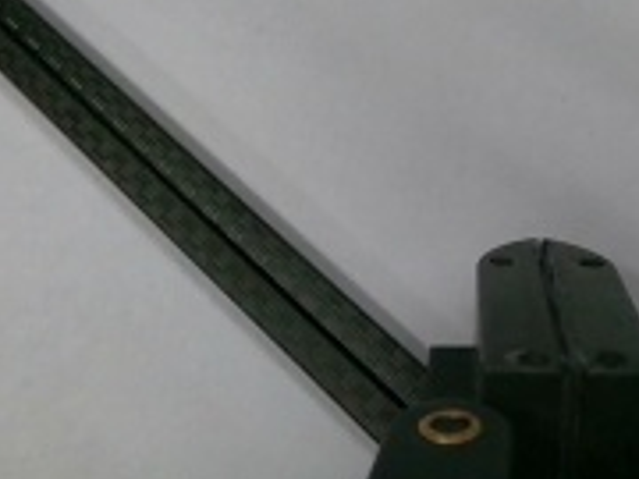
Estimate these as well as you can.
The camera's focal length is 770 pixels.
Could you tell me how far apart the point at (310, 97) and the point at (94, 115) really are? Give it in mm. 33 mm
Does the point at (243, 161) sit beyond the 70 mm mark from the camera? Yep
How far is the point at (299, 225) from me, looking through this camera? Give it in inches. 4.6 in
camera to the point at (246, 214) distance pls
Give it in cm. 11.9 cm
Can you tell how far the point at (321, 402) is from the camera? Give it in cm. 9.8 cm
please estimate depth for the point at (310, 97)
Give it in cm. 12.2 cm
